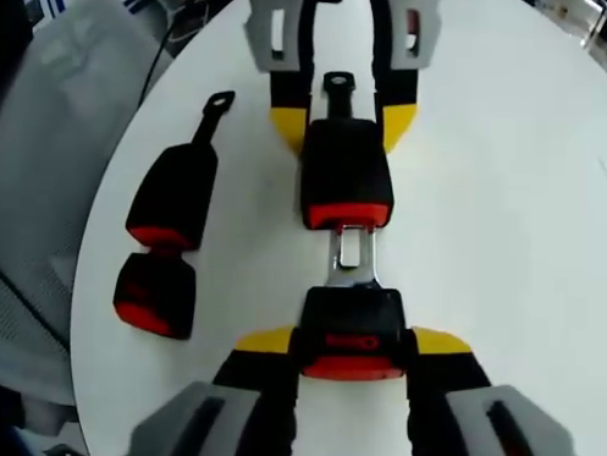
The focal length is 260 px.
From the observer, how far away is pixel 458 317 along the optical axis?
12.6 cm

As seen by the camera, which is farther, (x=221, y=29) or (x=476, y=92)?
(x=221, y=29)

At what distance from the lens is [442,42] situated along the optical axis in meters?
0.24

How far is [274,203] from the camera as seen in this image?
0.553 feet

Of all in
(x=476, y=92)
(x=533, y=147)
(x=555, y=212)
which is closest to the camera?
(x=555, y=212)

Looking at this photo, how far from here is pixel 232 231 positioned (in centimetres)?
16.4

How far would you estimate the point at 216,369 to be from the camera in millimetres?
131

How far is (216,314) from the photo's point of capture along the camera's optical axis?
5.68 inches

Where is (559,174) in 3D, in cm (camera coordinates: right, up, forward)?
(24.3, 5.0, 15.1)

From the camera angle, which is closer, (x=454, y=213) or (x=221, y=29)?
(x=454, y=213)

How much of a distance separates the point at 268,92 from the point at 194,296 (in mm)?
184

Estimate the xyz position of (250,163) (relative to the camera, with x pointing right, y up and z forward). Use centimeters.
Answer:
(-4.0, 4.7, 18.4)

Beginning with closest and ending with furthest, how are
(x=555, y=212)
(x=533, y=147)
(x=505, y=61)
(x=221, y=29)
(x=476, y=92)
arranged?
(x=555, y=212)
(x=533, y=147)
(x=476, y=92)
(x=505, y=61)
(x=221, y=29)

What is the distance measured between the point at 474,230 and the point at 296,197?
122 millimetres

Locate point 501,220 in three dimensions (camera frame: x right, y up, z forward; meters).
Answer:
(0.139, 0.004, 0.145)

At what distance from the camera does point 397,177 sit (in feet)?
0.55

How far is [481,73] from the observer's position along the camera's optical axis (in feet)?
0.70

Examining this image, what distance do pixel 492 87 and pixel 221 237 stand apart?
1.030 feet

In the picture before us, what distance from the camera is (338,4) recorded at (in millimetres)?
315

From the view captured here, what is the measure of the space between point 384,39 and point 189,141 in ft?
0.57

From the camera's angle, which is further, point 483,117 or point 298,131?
point 483,117

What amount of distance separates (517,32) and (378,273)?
63.6cm

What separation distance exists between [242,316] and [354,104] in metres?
0.18
